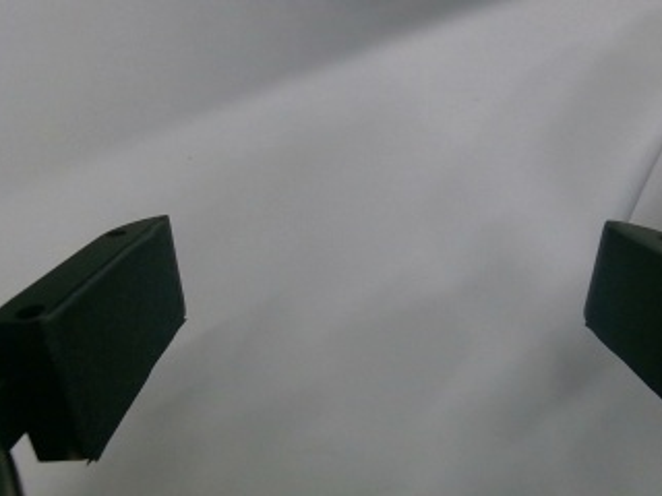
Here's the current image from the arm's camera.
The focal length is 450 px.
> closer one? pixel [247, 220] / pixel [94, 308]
Pixel [94, 308]
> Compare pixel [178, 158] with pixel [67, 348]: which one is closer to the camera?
Pixel [67, 348]
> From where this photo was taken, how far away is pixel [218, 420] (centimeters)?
11.1 centimetres
